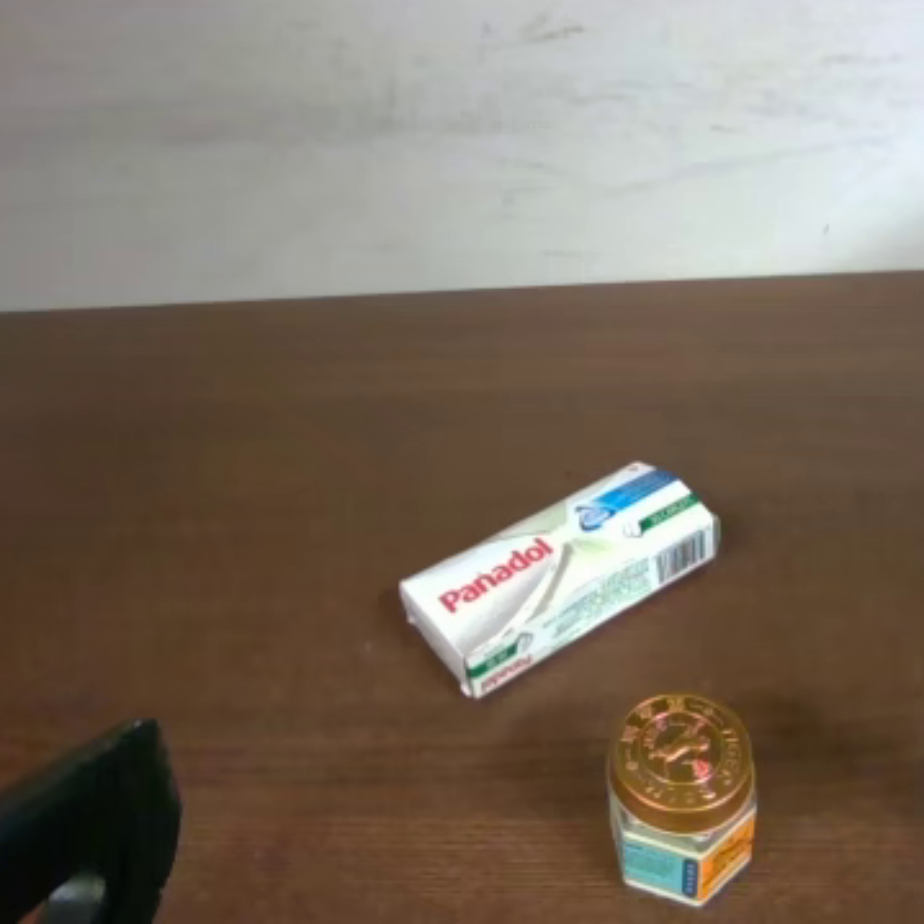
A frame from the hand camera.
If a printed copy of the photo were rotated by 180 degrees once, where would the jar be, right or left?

left

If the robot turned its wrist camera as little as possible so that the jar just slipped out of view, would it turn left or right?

left

